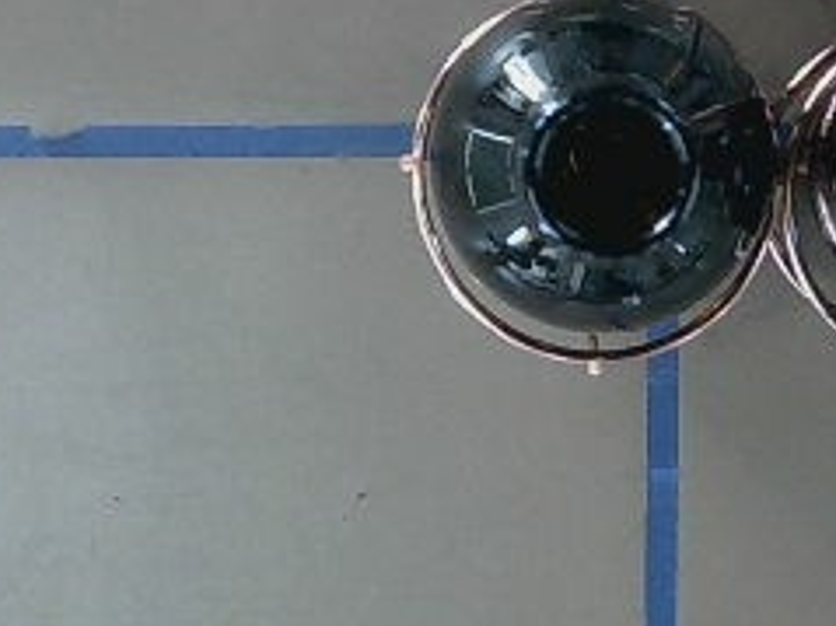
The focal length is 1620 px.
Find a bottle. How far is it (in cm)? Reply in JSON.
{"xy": [596, 134], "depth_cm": 23.5}
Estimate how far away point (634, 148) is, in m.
0.235
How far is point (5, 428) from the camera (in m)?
0.492
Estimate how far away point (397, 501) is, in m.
0.498
